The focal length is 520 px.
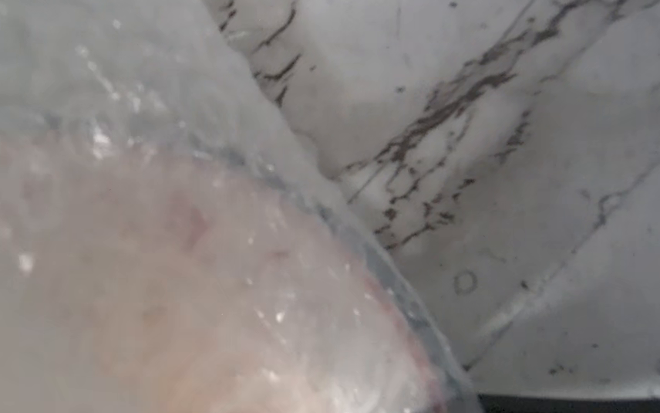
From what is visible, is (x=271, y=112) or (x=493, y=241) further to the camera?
(x=493, y=241)

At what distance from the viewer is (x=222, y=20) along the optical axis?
4.02 inches

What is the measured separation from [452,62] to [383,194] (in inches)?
1.12

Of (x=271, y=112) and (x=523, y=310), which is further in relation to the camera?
(x=523, y=310)

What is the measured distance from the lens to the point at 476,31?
11.7cm

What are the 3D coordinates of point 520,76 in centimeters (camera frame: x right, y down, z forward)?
(3.7, -2.5, 12.2)

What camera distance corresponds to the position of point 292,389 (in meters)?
0.110

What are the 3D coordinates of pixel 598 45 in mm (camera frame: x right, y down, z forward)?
(53, -31, 125)

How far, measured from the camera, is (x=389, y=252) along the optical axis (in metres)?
0.121

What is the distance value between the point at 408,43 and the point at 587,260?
0.062m

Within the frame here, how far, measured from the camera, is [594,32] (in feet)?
0.407

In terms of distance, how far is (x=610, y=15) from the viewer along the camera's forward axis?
12.4 cm

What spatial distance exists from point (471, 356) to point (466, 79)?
0.059 metres

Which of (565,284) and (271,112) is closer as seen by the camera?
(271,112)

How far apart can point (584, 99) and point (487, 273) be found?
3.9 cm

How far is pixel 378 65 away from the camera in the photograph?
11.3cm

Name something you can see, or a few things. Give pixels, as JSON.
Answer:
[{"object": "round white dinner plate", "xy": [196, 336]}]

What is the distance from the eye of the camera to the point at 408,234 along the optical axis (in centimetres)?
12.2
